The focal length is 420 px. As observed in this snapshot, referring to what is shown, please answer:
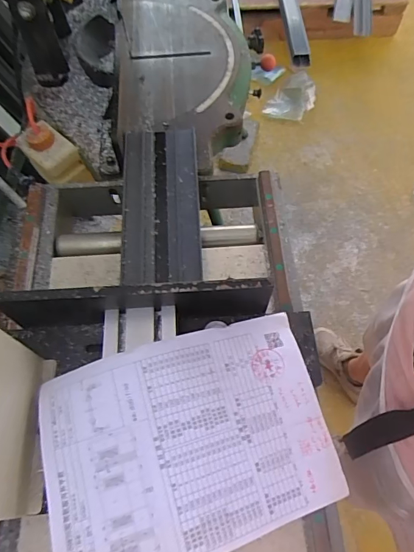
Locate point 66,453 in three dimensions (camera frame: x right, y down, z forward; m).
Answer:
(-0.136, 0.172, 0.411)

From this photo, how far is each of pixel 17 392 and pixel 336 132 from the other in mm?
1666

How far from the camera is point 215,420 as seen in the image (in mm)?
439

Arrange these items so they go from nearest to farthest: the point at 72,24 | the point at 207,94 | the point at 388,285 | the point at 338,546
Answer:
1. the point at 338,546
2. the point at 207,94
3. the point at 72,24
4. the point at 388,285

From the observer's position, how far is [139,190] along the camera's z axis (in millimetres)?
612

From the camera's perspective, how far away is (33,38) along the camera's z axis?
2.228 ft

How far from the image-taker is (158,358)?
45.0cm

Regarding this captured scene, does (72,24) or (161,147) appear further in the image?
(72,24)

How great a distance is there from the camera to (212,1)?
0.85m

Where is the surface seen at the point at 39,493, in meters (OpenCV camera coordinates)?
(-0.171, 0.222, 0.435)

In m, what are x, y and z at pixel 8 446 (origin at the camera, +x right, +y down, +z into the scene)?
(-0.178, 0.154, 0.384)

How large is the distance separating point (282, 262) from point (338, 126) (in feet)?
4.53

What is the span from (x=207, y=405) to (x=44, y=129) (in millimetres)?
511

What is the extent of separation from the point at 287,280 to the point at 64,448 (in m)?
0.34

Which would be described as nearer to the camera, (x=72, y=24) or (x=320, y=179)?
(x=72, y=24)

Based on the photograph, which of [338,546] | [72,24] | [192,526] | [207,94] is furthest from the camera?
[72,24]

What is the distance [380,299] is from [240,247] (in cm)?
96.6

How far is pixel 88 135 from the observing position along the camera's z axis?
2.297ft

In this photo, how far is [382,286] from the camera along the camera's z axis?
1414 millimetres

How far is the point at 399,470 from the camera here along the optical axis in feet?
1.47

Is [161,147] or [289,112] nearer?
[161,147]

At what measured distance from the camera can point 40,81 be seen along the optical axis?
742 mm

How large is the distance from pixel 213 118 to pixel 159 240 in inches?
11.12
